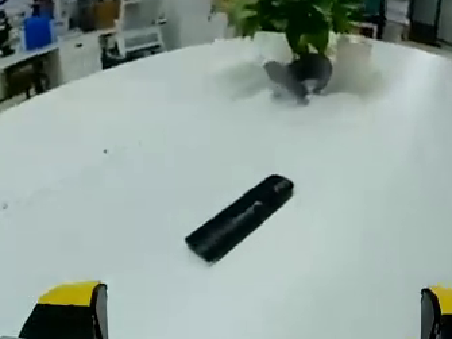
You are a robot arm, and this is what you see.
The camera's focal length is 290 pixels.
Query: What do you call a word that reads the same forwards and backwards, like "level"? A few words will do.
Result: It's called a palindrome
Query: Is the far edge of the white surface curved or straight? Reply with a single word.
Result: Curved
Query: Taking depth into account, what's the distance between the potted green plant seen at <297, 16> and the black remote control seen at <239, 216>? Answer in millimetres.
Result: 499 millimeters
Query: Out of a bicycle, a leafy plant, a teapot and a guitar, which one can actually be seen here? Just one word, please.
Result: plant
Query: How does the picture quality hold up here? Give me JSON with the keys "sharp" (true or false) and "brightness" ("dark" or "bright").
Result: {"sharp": false, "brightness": "bright"}
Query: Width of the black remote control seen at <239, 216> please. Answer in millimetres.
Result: 40 millimeters
